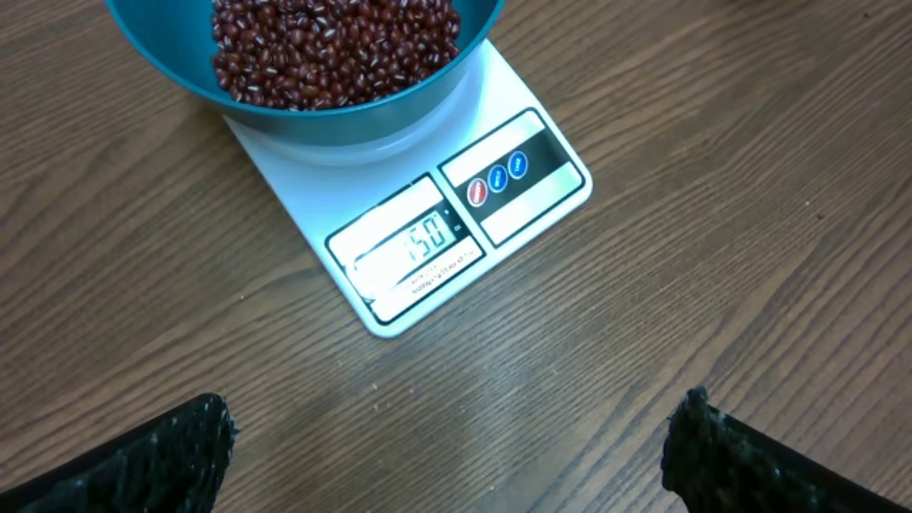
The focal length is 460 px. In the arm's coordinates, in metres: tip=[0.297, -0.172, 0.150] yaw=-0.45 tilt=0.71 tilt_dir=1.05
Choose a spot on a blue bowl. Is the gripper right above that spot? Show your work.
Blue bowl: at (166, 26)
Going straight down, the gripper lands at: (436, 395)
Gap right in the image ≈ -0.126 m
Gap up in the image ≈ 0.158 m
Image right, in the arm's axes = (cos(yaw), sin(yaw)) = (cos(-0.45), sin(-0.45)) = (0.900, -0.435)
Image up, in the arm's axes = (-sin(yaw), cos(yaw)) = (0.435, 0.900)
Move = gap right × image right + gap up × image up = -0.126 × (0.900, -0.435) + 0.158 × (0.435, 0.900) = (-0.045, 0.197) m
Goal = tip + move = (0.297, -0.172) + (-0.045, 0.197) = (0.252, 0.025) m
Distance to move = √((-0.045)² + 0.197²) = 0.202 m
Lined up (within 0.02 m)? 0.202 ≥ 0.02, so no
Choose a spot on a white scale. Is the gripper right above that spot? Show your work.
White scale: at (419, 204)
Going straight down, the gripper lands at: (436, 395)
Gap right in the image ≈ -0.012 m
Gap up in the image ≈ 0.099 m
Image right, in the arm's axes = (cos(yaw), sin(yaw)) = (cos(-0.45), sin(-0.45)) = (0.900, -0.435)
Image up, in the arm's axes = (-sin(yaw), cos(yaw)) = (0.435, 0.900)
Move = gap right × image right + gap up × image up = -0.012 × (0.900, -0.435) + 0.099 × (0.435, 0.900) = (0.032, 0.094) m
Goal = tip + move = (0.297, -0.172) + (0.032, 0.094) = (0.329, -0.078) m
Distance to move = √(0.032² + 0.094²) = 0.099 m
Lined up (within 0.02 m)? 0.099 ≥ 0.02, so no
